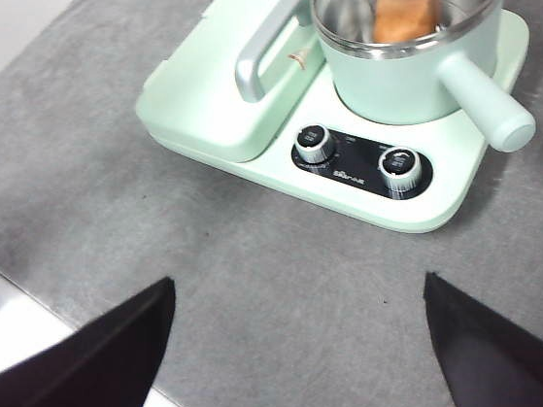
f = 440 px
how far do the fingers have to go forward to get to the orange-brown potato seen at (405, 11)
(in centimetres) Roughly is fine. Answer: roughly 28 centimetres
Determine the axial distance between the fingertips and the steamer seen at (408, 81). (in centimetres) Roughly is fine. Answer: roughly 25 centimetres
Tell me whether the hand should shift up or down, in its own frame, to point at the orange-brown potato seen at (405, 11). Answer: up
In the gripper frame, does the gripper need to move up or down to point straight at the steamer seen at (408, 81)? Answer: up
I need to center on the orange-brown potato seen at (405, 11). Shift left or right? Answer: right
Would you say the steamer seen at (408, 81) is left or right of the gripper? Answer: right
